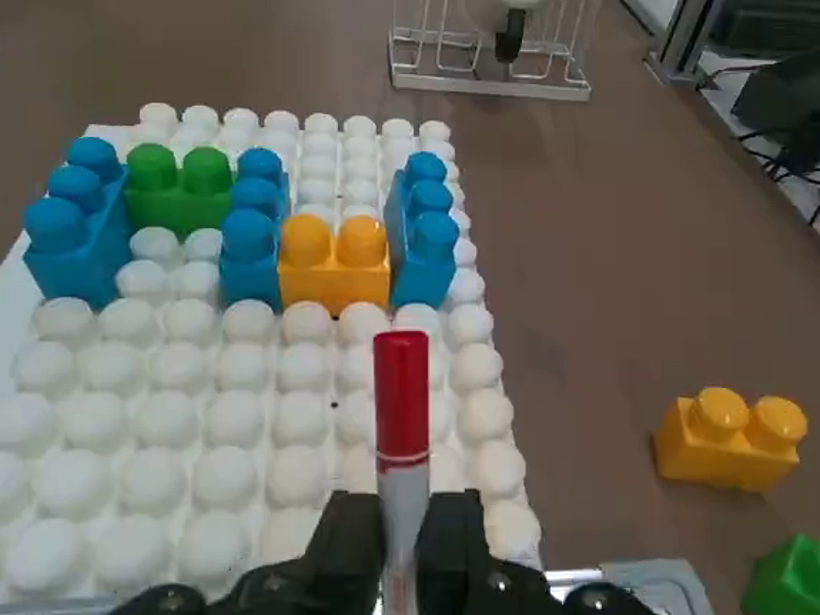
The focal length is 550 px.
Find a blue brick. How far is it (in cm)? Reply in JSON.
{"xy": [76, 227], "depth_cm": 28.1}
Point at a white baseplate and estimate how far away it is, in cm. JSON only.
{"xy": [358, 150], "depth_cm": 43.2}
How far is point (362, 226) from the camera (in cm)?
30.4
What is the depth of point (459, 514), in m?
0.13
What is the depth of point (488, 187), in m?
0.49
